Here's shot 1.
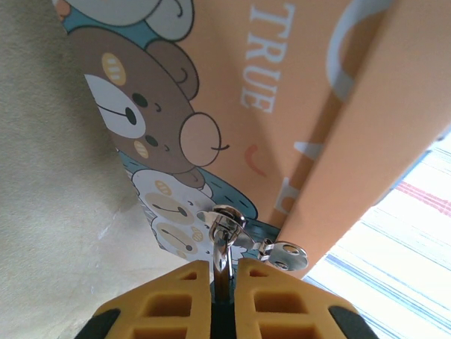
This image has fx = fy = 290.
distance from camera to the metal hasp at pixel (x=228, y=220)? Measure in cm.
9.1
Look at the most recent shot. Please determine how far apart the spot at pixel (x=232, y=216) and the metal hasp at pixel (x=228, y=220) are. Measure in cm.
0.3
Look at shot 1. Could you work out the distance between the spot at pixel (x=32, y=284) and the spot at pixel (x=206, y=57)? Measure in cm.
12.5
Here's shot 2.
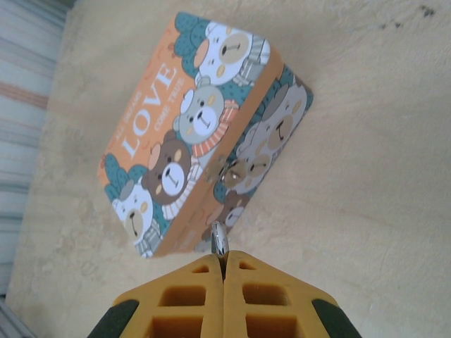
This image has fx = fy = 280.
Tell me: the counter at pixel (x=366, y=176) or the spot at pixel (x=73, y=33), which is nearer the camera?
counter at pixel (x=366, y=176)
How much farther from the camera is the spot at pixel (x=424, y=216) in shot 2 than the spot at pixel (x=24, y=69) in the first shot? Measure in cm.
8.3
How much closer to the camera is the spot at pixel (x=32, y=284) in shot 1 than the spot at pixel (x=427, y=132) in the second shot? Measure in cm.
4.6
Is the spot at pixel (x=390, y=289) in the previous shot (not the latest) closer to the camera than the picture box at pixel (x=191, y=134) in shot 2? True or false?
False.
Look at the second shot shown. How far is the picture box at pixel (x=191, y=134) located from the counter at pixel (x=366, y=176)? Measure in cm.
12.3
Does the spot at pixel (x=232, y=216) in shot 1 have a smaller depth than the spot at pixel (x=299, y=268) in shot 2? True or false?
True.
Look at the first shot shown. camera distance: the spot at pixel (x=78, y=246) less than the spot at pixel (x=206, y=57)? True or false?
False.
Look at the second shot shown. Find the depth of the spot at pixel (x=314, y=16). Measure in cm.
23.3
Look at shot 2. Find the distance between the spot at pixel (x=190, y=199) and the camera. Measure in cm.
18.8
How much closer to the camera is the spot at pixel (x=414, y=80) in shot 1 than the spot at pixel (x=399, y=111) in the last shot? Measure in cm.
13.7
